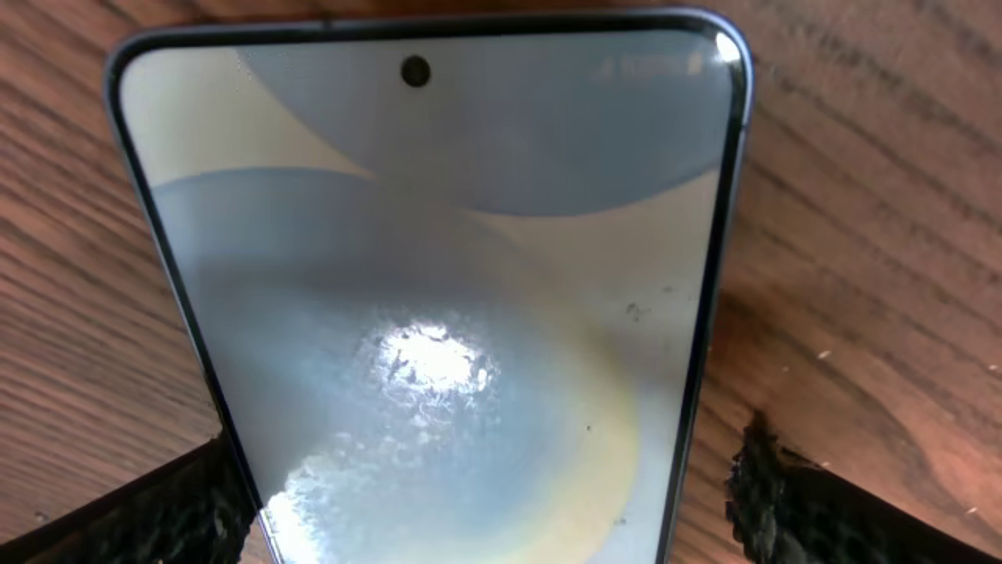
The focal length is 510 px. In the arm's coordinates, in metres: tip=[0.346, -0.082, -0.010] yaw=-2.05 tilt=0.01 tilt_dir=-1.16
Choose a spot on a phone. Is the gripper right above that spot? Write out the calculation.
Phone: at (436, 187)
Spot straight below the gripper: (497, 462)
Gap right in the image ≈ -0.008 m
Gap up in the image ≈ 0.053 m
Image right, in the arm's axes = (cos(yaw), sin(yaw)) = (cos(-2.05), sin(-2.05)) = (-0.461, -0.887)
Image up, in the arm's axes = (-sin(yaw), cos(yaw)) = (0.887, -0.461)
Move = gap right × image right + gap up × image up = -0.008 × (-0.461, -0.887) + 0.053 × (0.887, -0.461) = (0.051, -0.017) m
Goal = tip + move = (0.346, -0.082) + (0.051, -0.017) = (0.397, -0.099) m
Distance to move = √(0.051² + (-0.017)²) = 0.054 m
Lined up (within 0.02 m)? 0.054 ≥ 0.02, so no
